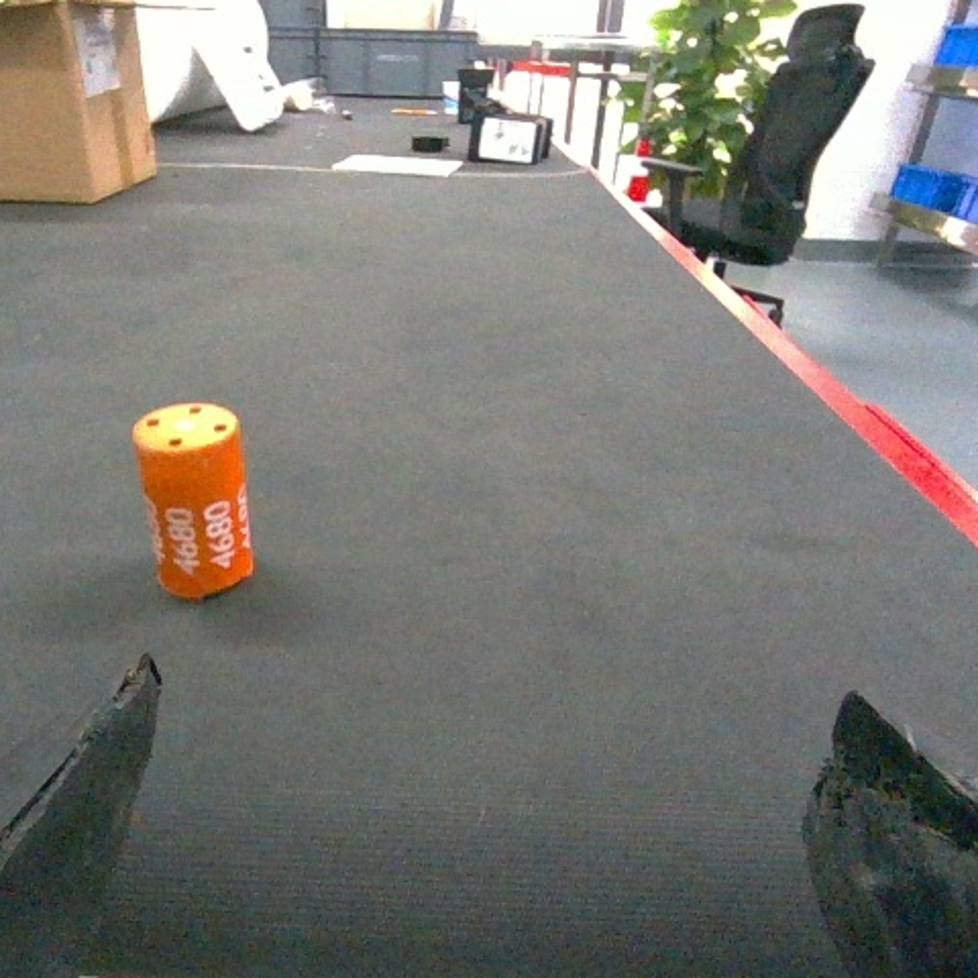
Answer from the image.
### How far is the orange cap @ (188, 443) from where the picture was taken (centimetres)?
34.6 centimetres

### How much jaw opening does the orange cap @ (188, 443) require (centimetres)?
4.2 centimetres

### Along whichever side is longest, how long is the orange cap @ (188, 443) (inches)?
3.5 inches

